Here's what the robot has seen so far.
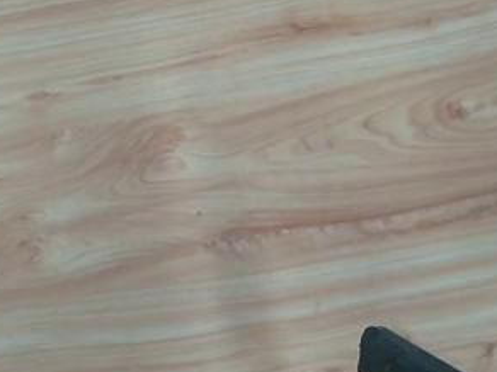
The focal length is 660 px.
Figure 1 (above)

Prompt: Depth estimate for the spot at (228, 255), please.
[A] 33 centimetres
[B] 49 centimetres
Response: A

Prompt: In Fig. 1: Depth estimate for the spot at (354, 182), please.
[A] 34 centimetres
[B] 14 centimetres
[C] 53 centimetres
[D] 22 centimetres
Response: A

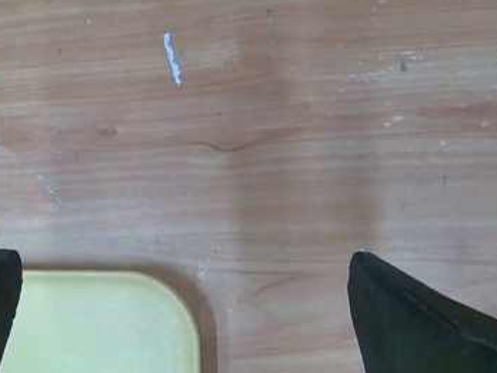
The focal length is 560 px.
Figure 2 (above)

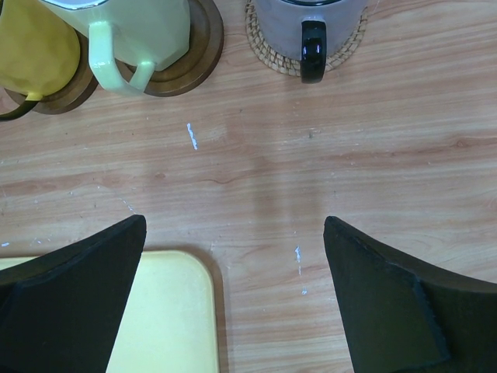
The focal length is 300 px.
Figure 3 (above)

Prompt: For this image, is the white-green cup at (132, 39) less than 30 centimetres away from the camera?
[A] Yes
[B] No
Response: A

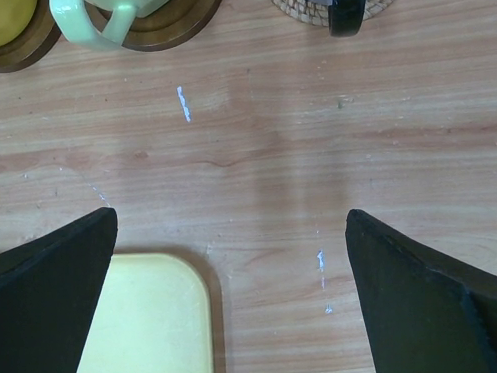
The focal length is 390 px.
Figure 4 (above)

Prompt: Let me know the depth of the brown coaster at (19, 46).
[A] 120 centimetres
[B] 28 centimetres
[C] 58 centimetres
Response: B

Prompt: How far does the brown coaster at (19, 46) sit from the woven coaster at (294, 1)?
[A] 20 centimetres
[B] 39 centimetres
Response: A

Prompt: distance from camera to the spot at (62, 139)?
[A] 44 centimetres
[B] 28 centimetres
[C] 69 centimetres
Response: B

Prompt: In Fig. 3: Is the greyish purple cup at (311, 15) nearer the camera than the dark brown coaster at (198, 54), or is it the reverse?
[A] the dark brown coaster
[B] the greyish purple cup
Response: B

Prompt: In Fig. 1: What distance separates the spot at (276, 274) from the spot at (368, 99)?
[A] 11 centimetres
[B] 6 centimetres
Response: A

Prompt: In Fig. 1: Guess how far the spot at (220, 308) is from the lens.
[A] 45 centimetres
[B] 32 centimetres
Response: B

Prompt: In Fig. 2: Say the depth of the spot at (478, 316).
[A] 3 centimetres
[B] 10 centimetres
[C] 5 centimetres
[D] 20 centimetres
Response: B

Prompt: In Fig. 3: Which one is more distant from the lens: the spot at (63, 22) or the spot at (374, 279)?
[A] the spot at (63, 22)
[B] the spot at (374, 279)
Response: A

